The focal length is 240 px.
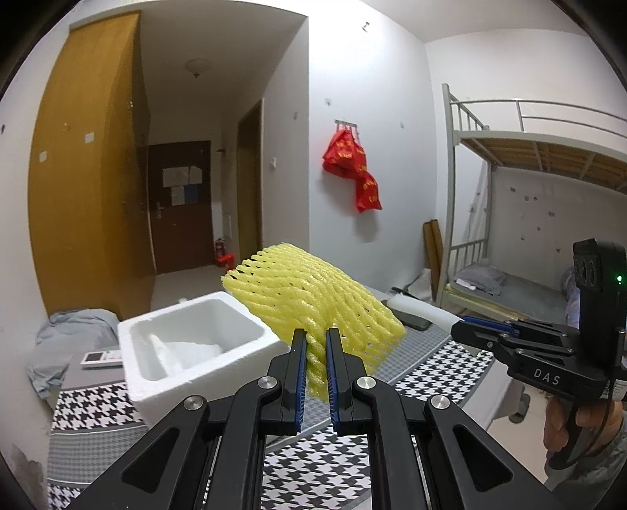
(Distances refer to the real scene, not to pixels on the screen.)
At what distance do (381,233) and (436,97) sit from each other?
5.900 ft

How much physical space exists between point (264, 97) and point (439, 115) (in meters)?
1.842

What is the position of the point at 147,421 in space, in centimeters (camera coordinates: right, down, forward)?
(-14.5, 12.8, 14.1)

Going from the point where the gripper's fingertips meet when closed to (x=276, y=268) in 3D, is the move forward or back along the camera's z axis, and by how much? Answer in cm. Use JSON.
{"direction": "forward", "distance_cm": 2.5}

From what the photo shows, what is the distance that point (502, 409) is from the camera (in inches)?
10.39

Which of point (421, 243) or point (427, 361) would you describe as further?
point (421, 243)

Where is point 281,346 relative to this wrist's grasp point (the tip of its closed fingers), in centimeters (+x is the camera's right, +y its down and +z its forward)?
(-3.5, 4.1, 11.3)

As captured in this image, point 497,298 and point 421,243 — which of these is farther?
point 421,243

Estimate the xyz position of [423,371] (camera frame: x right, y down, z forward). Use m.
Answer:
(0.203, 0.185, 0.396)

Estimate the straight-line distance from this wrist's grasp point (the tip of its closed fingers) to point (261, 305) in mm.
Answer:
37

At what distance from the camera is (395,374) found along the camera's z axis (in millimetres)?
397

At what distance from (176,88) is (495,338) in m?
3.518

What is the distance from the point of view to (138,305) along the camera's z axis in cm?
163.9

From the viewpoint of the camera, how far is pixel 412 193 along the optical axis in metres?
2.040

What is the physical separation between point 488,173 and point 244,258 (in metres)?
2.919

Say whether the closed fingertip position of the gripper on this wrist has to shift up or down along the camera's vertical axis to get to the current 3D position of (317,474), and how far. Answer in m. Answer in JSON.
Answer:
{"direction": "down", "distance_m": 0.210}

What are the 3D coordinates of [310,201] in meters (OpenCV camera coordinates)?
(-0.031, -0.455, 1.497)

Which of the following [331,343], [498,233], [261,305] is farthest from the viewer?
[498,233]

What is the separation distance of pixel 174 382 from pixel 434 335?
0.533 meters

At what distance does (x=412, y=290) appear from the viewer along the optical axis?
2.055m

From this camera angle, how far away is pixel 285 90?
148.2cm

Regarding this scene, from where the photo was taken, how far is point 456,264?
1.606m

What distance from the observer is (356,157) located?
1.441 m

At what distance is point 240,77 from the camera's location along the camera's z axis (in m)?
2.038

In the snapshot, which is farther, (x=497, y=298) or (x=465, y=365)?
(x=497, y=298)

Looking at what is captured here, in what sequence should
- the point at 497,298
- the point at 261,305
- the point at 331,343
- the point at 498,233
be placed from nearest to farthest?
the point at 331,343, the point at 261,305, the point at 497,298, the point at 498,233

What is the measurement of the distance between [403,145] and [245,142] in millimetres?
1809
